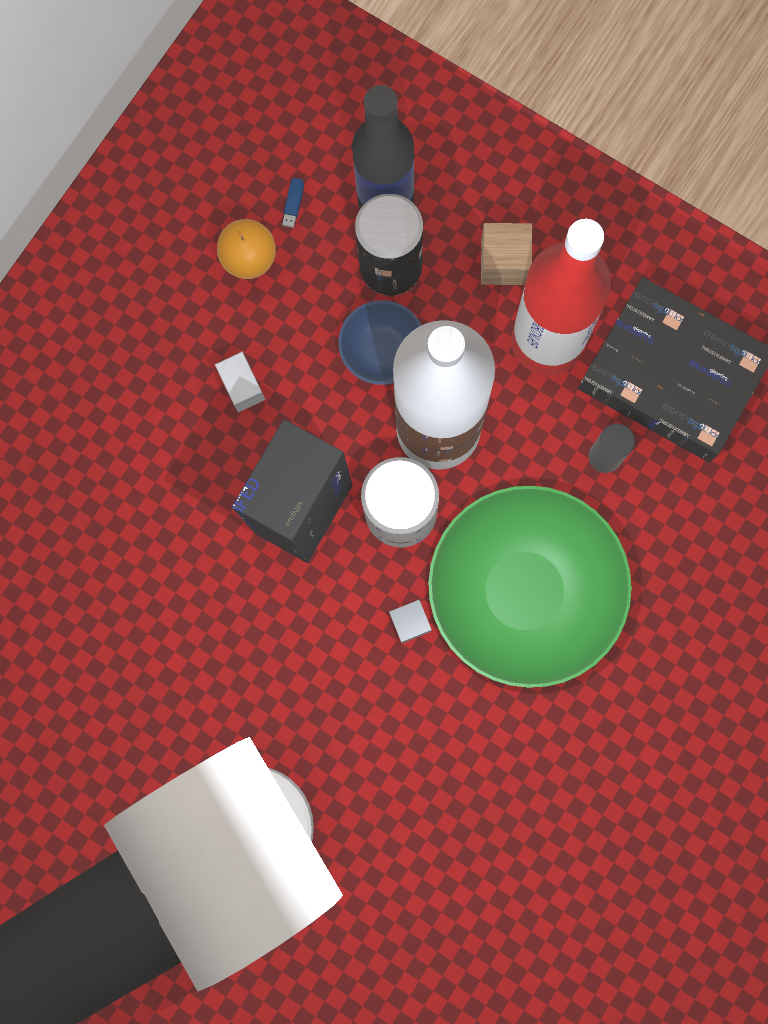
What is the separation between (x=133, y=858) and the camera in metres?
0.680

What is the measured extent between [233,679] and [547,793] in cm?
33.5

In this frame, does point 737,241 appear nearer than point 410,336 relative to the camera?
No

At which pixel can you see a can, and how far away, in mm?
(389,244), 1244 mm

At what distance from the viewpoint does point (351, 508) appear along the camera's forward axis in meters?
1.329

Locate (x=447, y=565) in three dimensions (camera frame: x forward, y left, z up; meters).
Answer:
(1.289, -0.064, -0.054)

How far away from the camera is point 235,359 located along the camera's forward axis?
1.321 metres

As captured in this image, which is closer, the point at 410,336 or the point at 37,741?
the point at 410,336

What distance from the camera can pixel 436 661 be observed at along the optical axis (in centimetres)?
130.3

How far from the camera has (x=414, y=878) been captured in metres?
1.271

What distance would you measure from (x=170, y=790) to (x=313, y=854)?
0.293 ft

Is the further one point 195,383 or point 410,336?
point 195,383

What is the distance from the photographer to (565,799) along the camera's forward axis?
4.197 ft

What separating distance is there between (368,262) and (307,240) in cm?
12.3

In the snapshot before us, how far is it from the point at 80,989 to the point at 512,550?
71.3 centimetres

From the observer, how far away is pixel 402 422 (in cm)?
120.5

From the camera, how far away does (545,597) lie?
130.6cm

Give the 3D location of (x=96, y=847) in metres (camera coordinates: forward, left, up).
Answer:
(1.282, 0.287, -0.335)
